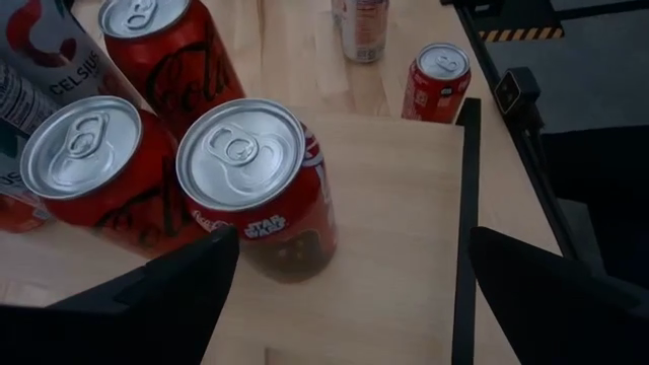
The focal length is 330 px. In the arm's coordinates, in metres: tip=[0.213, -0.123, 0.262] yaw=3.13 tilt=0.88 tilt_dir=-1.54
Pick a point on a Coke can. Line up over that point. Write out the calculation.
Coke can: at (97, 163)
Where the gripper would land: (352, 309)
Gap right in the image ≈ -0.109 m
Gap up in the image ≈ 0.040 m
Image right, in the arm's axes = (cos(yaw), sin(yaw)) = (cos(3.13), sin(3.13)) = (-1.000, 0.012)
Image up, in the arm's axes = (-sin(yaw), cos(yaw)) = (-0.012, -1.000)
Move = gap right × image right + gap up × image up = -0.109 × (-1.000, 0.012) + 0.040 × (-0.012, -1.000) = (0.109, -0.041) m
Target = tip + move = (0.213, -0.123) + (0.109, -0.041) = (0.322, -0.164) m
Distance to move = √(0.109² + (-0.041)²) = 0.116 m
Lined up to begin with (within 0.02 m)? 0.116 ≥ 0.02, so no
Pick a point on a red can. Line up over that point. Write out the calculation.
Red can: at (165, 47)
Where the gripper would land: (352, 309)
Gap right in the image ≈ -0.101 m
Gap up in the image ≈ 0.120 m
Image right, in the arm's axes = (cos(yaw), sin(yaw)) = (cos(3.13), sin(3.13)) = (-1.000, 0.012)
Image up, in the arm's axes = (-sin(yaw), cos(yaw)) = (-0.012, -1.000)
Move = gap right × image right + gap up × image up = -0.101 × (-1.000, 0.012) + 0.120 × (-0.012, -1.000) = (0.100, -0.121) m
Target = tip + move = (0.213, -0.123) + (0.100, -0.121) = (0.313, -0.244) m
Distance to move = √(0.100² + (-0.121)²) = 0.157 m
Lined up to begin with (within 0.02 m)? 0.157 ≥ 0.02, so no
